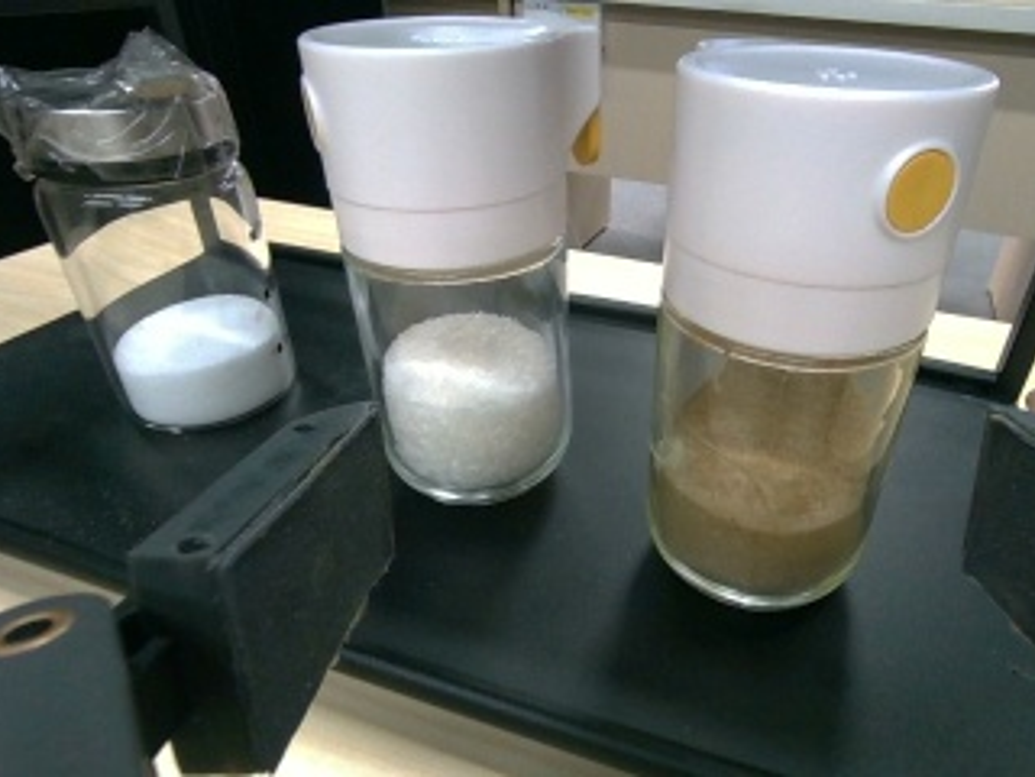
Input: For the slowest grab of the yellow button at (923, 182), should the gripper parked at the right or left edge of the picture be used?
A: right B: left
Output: B
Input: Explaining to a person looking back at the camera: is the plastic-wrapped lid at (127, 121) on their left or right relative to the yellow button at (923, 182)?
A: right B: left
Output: A
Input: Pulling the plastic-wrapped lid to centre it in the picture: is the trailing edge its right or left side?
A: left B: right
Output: A
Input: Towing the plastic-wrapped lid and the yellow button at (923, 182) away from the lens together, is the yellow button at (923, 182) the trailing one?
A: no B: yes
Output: B
